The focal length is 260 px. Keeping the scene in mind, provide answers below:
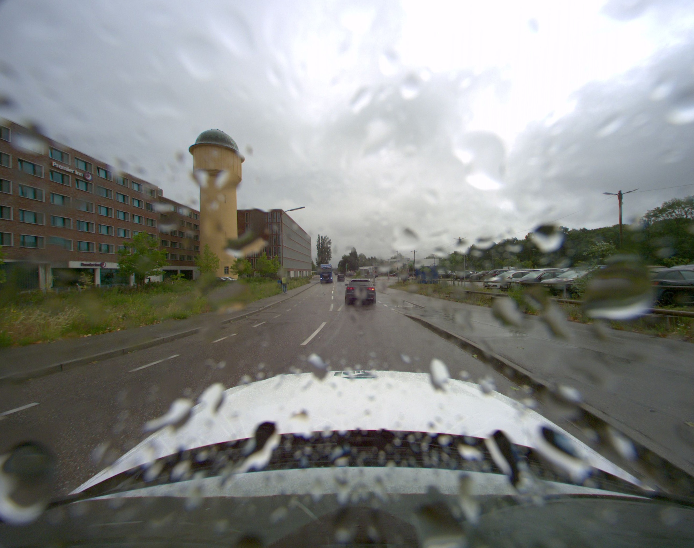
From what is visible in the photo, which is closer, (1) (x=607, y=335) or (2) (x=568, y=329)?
(1) (x=607, y=335)

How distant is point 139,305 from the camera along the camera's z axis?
32.4 ft

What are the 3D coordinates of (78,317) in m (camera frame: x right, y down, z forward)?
(-7.39, 1.20, 7.03)

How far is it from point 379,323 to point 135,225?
5823cm

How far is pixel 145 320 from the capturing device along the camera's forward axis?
8.87m

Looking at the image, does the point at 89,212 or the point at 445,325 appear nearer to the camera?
the point at 445,325

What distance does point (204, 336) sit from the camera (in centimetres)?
700

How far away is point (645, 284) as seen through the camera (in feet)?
31.3

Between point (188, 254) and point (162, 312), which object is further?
point (188, 254)

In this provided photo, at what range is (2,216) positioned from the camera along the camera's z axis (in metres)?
29.7

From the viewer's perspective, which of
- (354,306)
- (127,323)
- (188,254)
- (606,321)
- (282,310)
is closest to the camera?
(606,321)

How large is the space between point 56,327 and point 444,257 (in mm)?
22286

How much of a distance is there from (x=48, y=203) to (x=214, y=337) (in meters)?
46.9

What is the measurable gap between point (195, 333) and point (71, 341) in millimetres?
2755

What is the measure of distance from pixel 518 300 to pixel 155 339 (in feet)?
37.1

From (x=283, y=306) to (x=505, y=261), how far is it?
125 feet

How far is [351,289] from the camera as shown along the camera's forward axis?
1391 cm

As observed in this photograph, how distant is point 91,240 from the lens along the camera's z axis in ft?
131

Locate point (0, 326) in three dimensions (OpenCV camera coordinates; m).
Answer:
(-7.61, 1.16, 5.62)

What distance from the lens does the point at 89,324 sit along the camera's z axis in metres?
7.14

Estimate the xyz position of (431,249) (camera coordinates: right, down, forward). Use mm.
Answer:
(9160, -2597, 29853)

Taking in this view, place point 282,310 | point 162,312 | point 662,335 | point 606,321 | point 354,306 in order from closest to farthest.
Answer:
point 662,335 → point 606,321 → point 162,312 → point 282,310 → point 354,306

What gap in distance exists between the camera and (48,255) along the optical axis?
3410 centimetres
